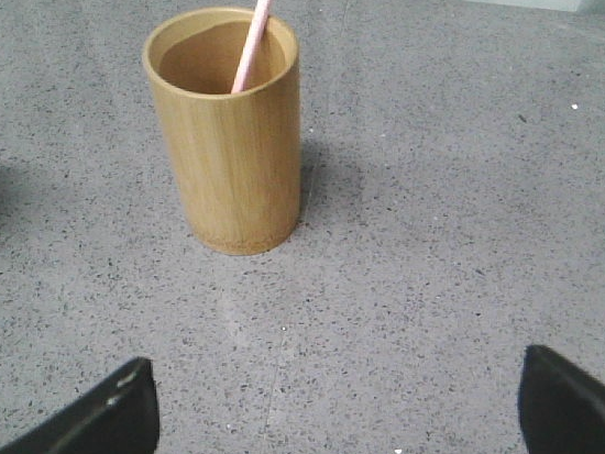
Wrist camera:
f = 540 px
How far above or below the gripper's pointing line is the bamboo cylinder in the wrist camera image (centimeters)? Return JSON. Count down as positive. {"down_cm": -2.2}
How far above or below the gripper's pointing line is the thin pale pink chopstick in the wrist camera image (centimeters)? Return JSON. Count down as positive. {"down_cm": -8.1}
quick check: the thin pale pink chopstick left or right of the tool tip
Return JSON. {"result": "left"}
